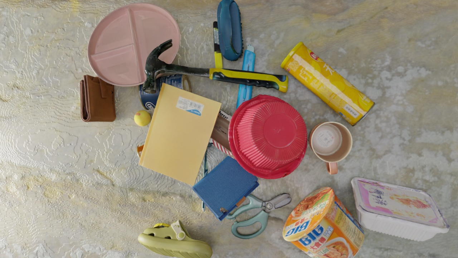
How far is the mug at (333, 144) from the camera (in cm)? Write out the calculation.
Opposite edges: (331, 121), (331, 174)
Physical size parallel to the image plane ≈ 11.7 cm
Size in pixels = 174 − 121 = 53 px
Focal length ≈ 330 px
Depth = focal length × physical size / size in pixels = 330 × 11.7 / 53 = 72.8 cm
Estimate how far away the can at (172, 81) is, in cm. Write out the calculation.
Opposite edges: (140, 99), (189, 79)
Physical size parallel to the image plane ≈ 12.7 cm
Size in pixels = √((189 − 140)² + (99 − 79)²) = 53 px
Depth = focal length × physical size / size in pixels = 330 × 12.7 / 53 = 79.1 cm
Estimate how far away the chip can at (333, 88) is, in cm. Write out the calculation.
Opposite edges: (289, 52), (365, 115)
Physical size parallel to the image plane ≈ 22.0 cm
Size in pixels = √((365 − 289)² + (115 − 52)²) = 99 px
Depth = focal length × physical size / size in pixels = 330 × 22.0 / 99 = 73.3 cm
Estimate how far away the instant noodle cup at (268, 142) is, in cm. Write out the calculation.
Opposite edges: (266, 94), (266, 179)
Physical size parallel to the image plane ≈ 18.4 cm
Size in pixels = 179 − 94 = 85 px
Depth = focal length × physical size / size in pixels = 330 × 18.4 / 85 = 71.4 cm
